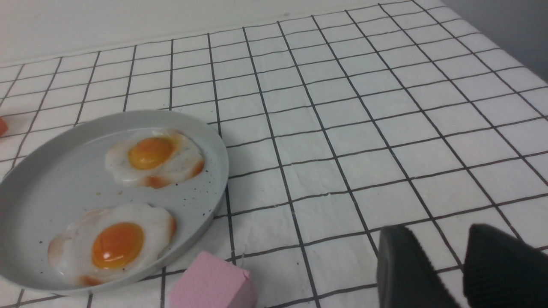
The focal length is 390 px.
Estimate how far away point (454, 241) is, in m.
0.264
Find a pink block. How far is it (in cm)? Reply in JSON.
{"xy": [214, 279], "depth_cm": 21.9}
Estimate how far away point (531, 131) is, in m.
0.335
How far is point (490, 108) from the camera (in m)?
0.362
